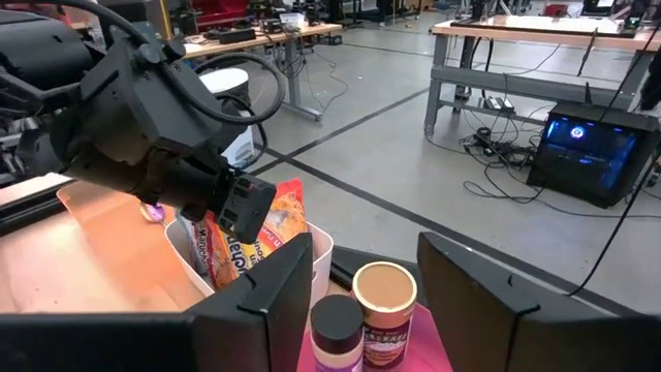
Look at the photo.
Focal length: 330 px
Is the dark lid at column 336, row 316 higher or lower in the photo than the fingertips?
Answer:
Lower
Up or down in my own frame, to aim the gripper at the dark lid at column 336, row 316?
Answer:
down
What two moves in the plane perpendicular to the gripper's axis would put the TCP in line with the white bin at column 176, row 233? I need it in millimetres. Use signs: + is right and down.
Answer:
-215, 152
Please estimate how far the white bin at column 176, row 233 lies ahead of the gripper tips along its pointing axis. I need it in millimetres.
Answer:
290
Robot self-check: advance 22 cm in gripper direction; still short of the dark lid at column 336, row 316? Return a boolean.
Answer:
False
